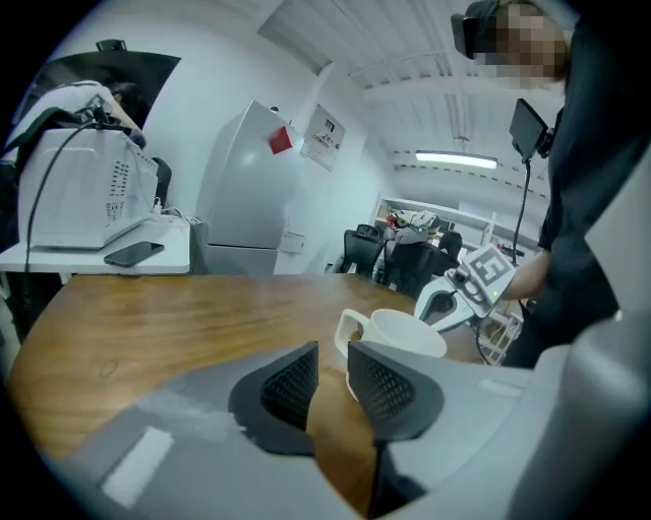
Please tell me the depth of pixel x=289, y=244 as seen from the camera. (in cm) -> 153.2 centimeters.
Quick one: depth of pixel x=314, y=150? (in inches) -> 52.2 inches.
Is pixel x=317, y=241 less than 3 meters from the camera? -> Yes.
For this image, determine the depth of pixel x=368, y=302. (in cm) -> 48.2 centimeters.
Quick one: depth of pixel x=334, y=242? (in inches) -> 81.0 inches.
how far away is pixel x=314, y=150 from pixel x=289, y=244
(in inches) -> 38.8 inches.
